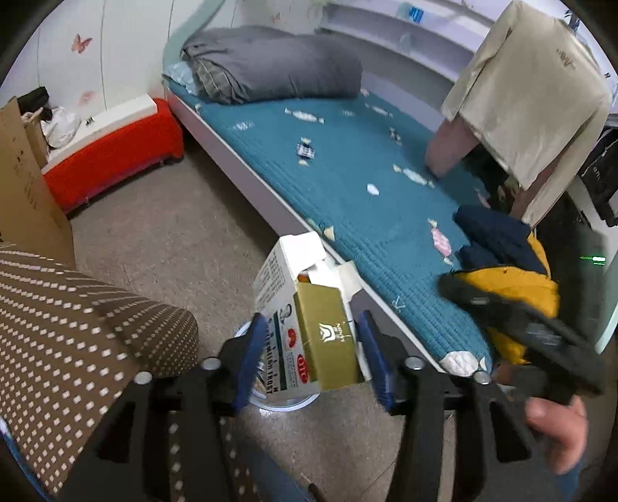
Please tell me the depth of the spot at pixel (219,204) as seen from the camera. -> From the viewpoint of this photo, the spot at pixel (219,204) is 1047 millimetres away.
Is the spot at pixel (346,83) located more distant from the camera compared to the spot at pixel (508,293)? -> Yep
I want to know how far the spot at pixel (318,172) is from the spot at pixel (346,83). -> Going straight from the spot at pixel (318,172) to the spot at pixel (346,83) covers 794 millimetres.
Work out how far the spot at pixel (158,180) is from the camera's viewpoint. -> The camera depth at the spot at pixel (158,180) is 1043 millimetres.
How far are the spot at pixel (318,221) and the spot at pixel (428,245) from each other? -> distance from the spot at pixel (318,221) to the spot at pixel (428,245) is roughly 310 millimetres
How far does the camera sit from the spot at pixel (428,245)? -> In this image, the depth of the spot at pixel (428,245) is roughly 593 millimetres.
